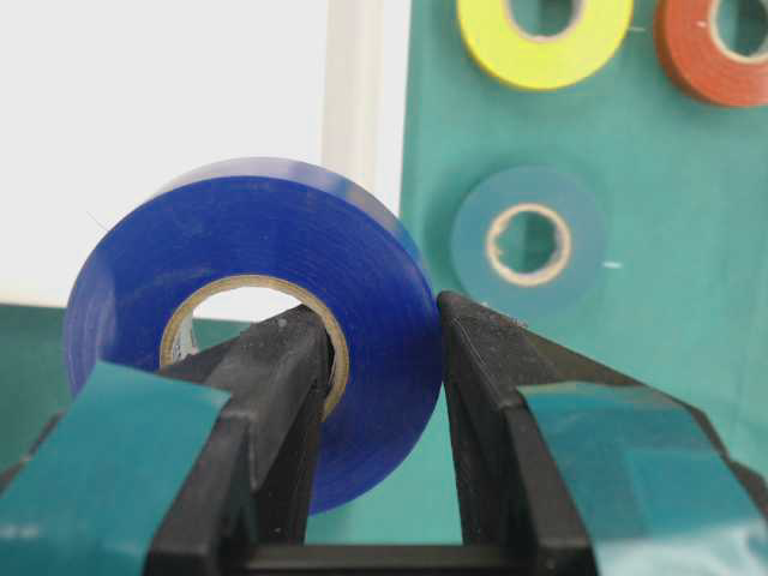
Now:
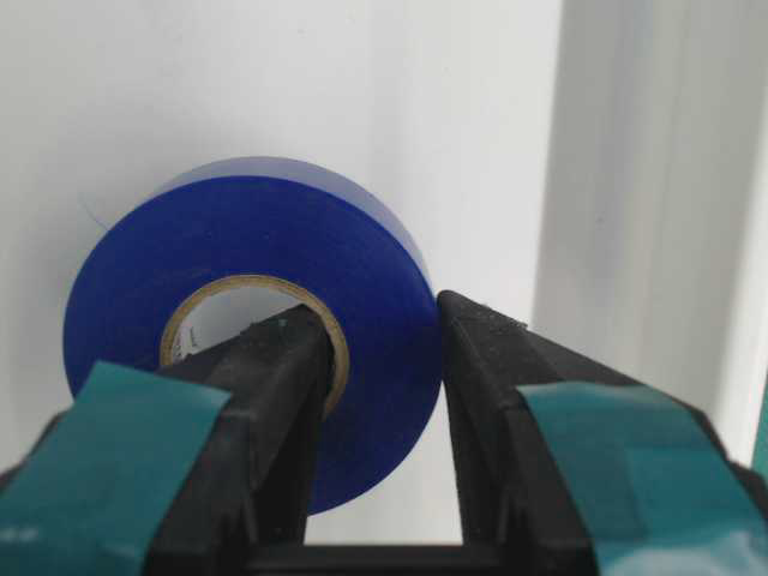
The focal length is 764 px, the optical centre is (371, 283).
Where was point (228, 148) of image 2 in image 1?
out of view
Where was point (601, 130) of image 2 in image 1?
out of view
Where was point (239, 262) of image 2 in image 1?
moved
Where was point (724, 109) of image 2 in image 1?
out of view
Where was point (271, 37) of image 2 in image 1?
out of view
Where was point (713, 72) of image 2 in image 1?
out of view
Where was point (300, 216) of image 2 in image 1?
moved
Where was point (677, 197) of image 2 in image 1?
out of view
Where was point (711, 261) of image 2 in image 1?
out of view
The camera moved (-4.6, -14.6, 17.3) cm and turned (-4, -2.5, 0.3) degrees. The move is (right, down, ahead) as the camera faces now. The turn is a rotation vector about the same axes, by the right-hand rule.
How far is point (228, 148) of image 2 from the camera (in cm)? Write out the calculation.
Match in image 1: out of view, so can't triangulate
Depth: about 18.2 cm
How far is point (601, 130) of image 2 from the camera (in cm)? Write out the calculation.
Match in image 1: out of view, so can't triangulate
Depth: about 17.3 cm
